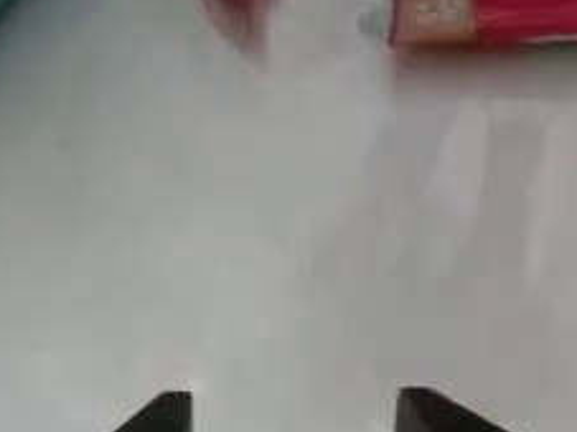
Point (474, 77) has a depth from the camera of thirty-one centimetres.
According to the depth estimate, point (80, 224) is twenty-eight centimetres from the camera.
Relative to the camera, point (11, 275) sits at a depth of twenty-seven centimetres.
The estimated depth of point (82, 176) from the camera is thirty centimetres.
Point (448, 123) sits twenty-nine centimetres from the camera.
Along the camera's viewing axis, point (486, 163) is twenty-eight centimetres out.
